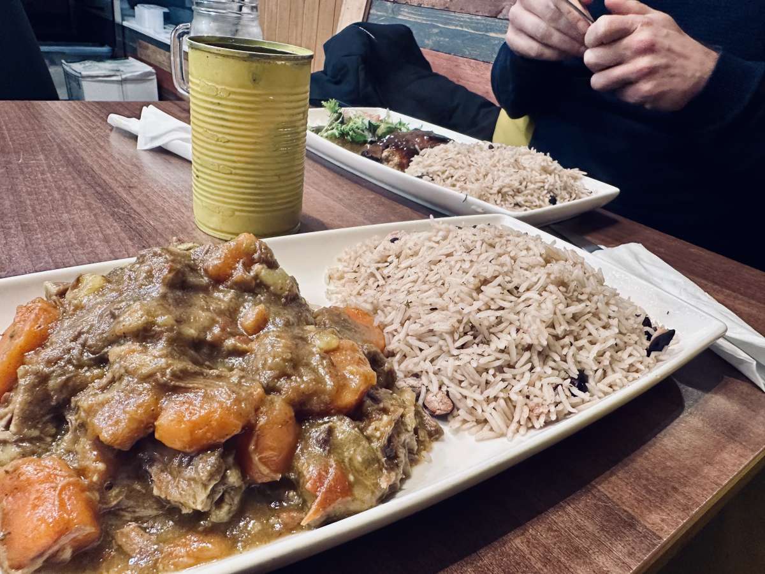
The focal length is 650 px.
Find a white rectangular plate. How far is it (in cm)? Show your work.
Location: (441, 192)
Endpoints: (306, 140), (604, 204)
Size in the image = √((604 − 306)² + (204 − 140)²) = 305 px
Actual size ≈ 26.2 cm
Distance from the camera = focal length × actual size / size in the image = 650 × 26.2 / 305 = 55.8 cm
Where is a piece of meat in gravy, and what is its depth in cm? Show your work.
Location: (336, 470)
Endpoints: (326, 417), (345, 515)
Size in the image = √((345 − 326)² + (515 − 417)²) = 100 px
Actual size ≈ 4.1 cm
Distance from the camera = focal length × actual size / size in the image = 650 × 4.1 / 100 = 26.6 cm
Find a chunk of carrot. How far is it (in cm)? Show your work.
Location: (205, 416)
Endpoints: (153, 431), (262, 399)
Size in the image = √((262 − 153)² + (431 − 399)²) = 114 px
Actual size ≈ 4.4 cm
Distance from the camera = focal length × actual size / size in the image = 650 × 4.4 / 114 = 25.1 cm
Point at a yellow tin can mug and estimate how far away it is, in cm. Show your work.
Location: (245, 132)
Endpoints: (236, 39), (256, 235)
Size in the image = √((256 − 236)² + (235 − 39)²) = 197 px
Actual size ≈ 12.1 cm
Distance from the camera = focal length × actual size / size in the image = 650 × 12.1 / 197 = 39.9 cm
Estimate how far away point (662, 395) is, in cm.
36.2
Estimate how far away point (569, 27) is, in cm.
62.8
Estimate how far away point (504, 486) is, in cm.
29.6
